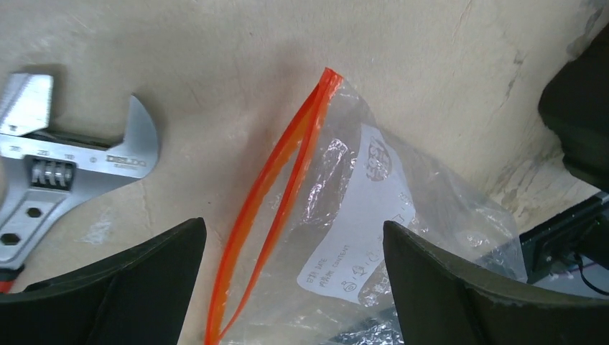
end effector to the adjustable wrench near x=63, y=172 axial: 2.5 centimeters
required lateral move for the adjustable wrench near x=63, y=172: left
